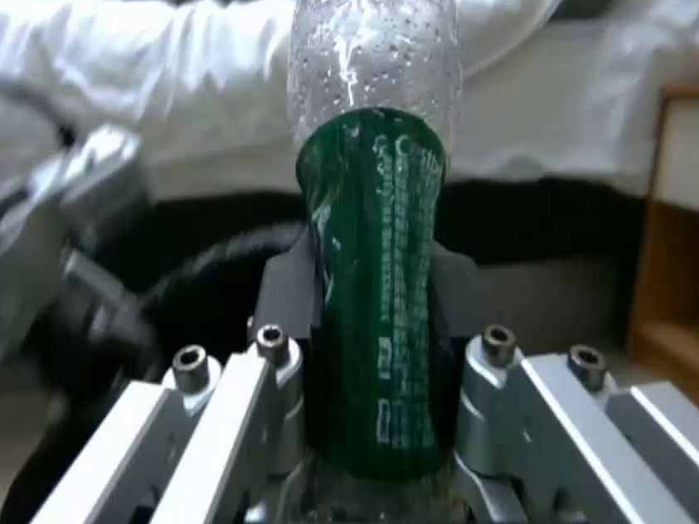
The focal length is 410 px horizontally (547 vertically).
The distance between the camera and pixel 555,301 comes out to 0.858 metres.
The distance between the camera and pixel 511,99 comes out to 0.707 metres.
The segment joining pixel 7,113 and pixel 605,245 has a length of 1.050 metres.
Measured from the camera, pixel 638,119 is 0.764 metres away.
Between pixel 605,245 and pixel 245,153, the object deeper in the scene is pixel 605,245.
As the crow flies, pixel 638,119 to pixel 138,124 is 0.860 metres.
Pixel 245,153 lies at a distance from pixel 511,99 of about 0.455 metres.
Pixel 7,113 is at a depth of 0.536 metres.
